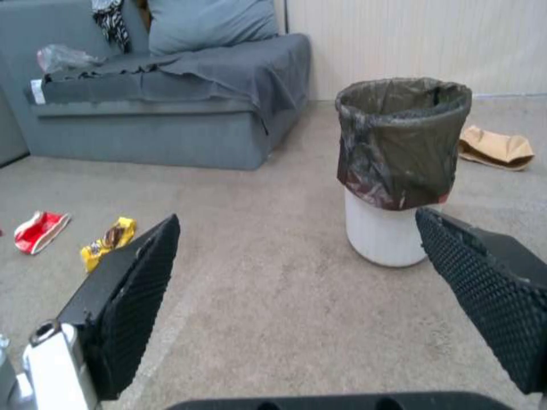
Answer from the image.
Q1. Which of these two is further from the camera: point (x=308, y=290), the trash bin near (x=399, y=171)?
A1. point (x=308, y=290)

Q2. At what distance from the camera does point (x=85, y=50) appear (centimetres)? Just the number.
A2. 158.0

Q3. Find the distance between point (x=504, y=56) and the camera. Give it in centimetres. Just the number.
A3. 128.0

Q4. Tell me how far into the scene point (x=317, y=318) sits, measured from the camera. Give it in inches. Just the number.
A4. 19.1

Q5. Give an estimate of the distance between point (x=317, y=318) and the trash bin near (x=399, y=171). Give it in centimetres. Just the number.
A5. 23.1

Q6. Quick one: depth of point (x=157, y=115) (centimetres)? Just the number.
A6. 108.9

